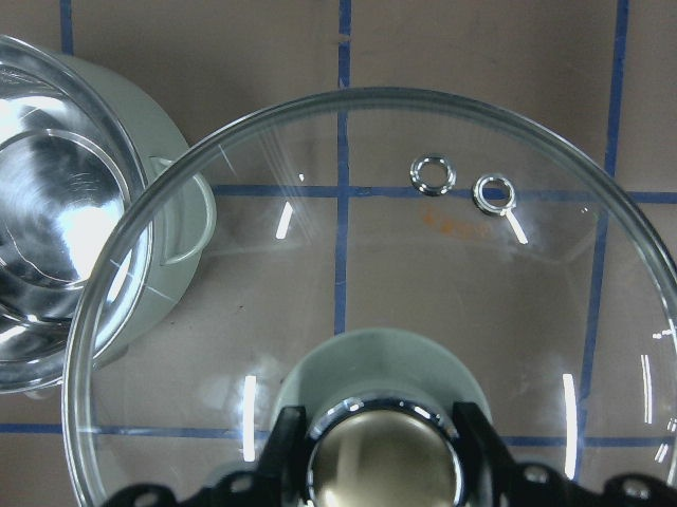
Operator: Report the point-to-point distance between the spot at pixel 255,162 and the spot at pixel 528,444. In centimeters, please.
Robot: 36.4cm
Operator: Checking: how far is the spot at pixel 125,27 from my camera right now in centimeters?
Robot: 42.4cm
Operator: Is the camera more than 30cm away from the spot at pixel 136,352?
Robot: Yes
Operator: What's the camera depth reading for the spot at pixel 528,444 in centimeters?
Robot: 47.0cm
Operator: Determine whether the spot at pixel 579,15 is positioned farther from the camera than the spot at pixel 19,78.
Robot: Yes
